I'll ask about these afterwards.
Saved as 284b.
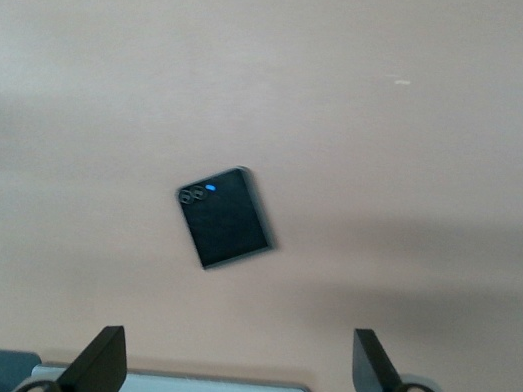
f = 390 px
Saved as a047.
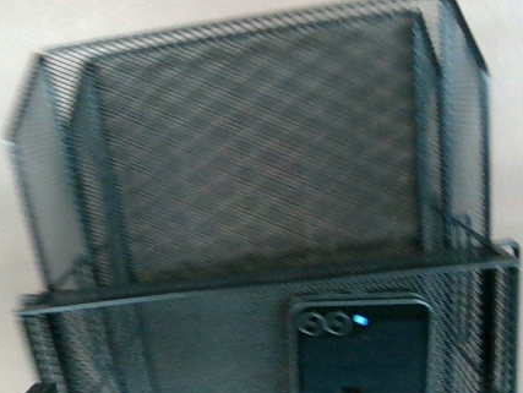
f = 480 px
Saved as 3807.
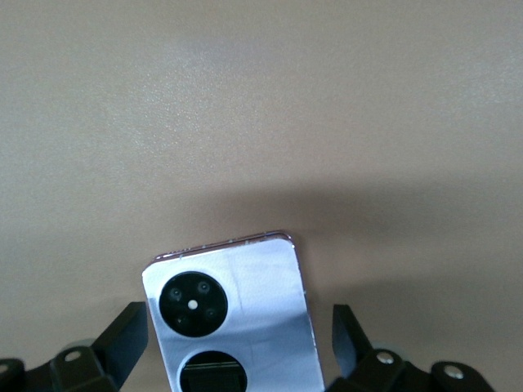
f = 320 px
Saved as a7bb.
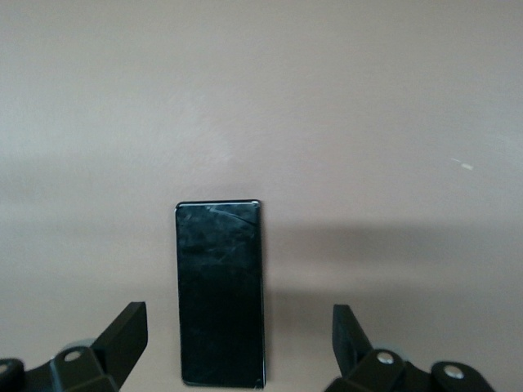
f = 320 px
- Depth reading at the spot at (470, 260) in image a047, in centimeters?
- 24.1cm.
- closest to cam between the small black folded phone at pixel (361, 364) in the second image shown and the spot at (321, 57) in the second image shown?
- The small black folded phone at pixel (361, 364) in the second image shown.
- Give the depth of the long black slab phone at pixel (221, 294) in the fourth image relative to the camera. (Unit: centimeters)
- 25.9cm.
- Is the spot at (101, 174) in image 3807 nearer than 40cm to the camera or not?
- Yes.
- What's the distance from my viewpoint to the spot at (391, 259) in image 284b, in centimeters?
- 34.8cm.
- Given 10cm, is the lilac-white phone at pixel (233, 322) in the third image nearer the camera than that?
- No.
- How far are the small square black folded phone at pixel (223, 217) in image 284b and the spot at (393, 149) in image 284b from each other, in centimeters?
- 16.5cm.
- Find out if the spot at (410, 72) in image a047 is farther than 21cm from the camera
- Yes.
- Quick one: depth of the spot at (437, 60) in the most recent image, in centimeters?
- 25.3cm.
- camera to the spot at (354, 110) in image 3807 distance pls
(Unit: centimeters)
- 15.6cm.
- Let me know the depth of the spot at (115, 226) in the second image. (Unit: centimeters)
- 36.6cm.
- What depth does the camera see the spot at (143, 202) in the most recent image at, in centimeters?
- 27.5cm.
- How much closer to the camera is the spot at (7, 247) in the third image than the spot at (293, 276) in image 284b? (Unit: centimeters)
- 20.2cm.
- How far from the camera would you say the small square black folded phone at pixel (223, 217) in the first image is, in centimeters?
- 36.4cm.
